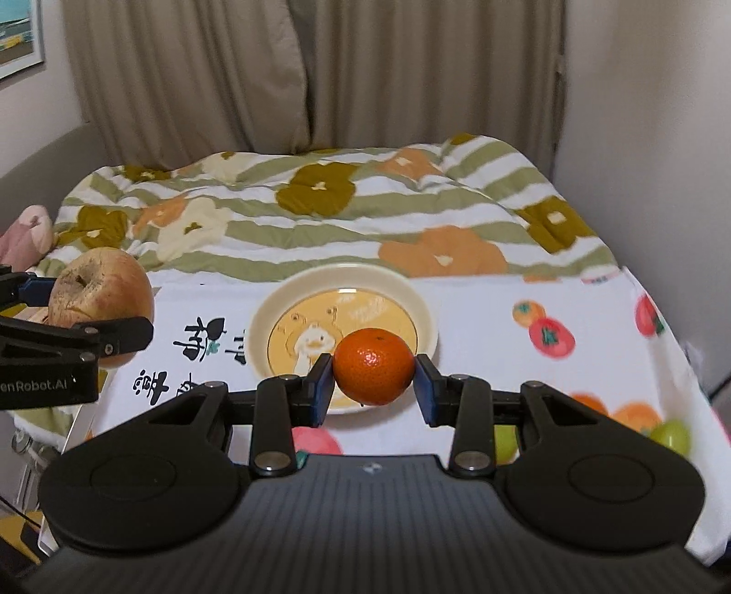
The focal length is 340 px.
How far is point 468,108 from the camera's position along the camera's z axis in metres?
1.209

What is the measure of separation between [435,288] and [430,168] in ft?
2.611

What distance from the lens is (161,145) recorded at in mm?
1264

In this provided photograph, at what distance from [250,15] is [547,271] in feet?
3.994

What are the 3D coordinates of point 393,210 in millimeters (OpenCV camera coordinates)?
(61, -180, 858)

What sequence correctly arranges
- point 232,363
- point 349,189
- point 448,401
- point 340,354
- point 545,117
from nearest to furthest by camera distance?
point 448,401, point 340,354, point 232,363, point 349,189, point 545,117

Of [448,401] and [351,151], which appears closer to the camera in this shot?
[448,401]

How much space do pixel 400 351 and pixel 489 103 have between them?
138.6 centimetres

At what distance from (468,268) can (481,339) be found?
370mm

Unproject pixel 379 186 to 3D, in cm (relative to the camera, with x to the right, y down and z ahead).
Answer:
(2.7, -25.5, 89.7)

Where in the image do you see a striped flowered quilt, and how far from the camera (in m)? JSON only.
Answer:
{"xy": [320, 215], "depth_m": 0.914}

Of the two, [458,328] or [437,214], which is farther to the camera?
[437,214]

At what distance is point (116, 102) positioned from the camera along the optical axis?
1.065 metres

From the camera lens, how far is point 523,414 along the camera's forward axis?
80mm

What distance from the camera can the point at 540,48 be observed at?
0.977 metres

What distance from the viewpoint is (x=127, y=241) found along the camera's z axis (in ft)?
2.884

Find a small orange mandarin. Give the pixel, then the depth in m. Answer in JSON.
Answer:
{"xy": [373, 367], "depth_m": 0.127}

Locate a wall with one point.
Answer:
[649, 114]

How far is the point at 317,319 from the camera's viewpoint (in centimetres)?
38.3

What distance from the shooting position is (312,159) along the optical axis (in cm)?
110.5
